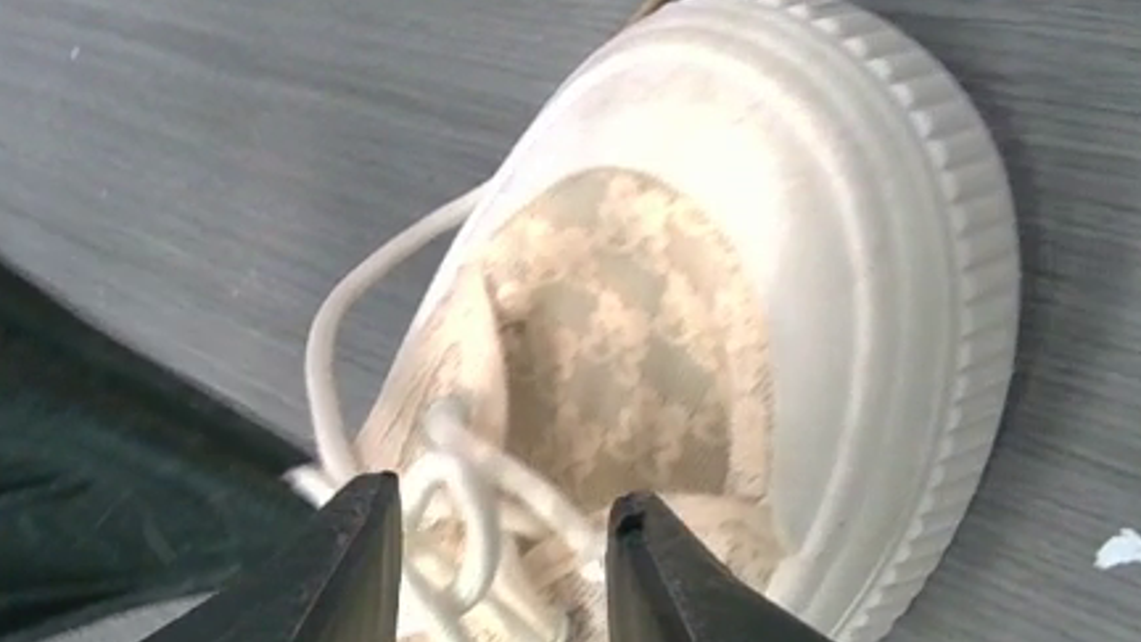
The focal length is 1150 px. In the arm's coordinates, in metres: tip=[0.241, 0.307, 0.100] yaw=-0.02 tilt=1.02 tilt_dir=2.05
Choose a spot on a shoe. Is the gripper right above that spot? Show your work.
Shoe: pixel (719, 321)
Where the gripper would land: (702, 477)
Error right in the image ≈ 0.011 m
Error up in the image ≈ 0.025 m
Image right, in the arm's axes = (cos(yaw), sin(yaw)) = (cos(-0.02), sin(-0.02)) = (1.000, -0.020)
Image up, in the arm's axes = (-sin(yaw), cos(yaw)) = (0.020, 1.000)
Move = error right * image right + error up * image up = 0.011 * (1.000, -0.020) + 0.025 * (0.020, 1.000) = (0.011, 0.025) m
Goal = tip + move = (0.241, 0.307) + (0.011, 0.025) = (0.252, 0.332) m
Distance to move = sqrt(0.011^2 + 0.025^2) = 0.027 m
Lined up (within 0.02 m)? 0.027 >= 0.02, so no
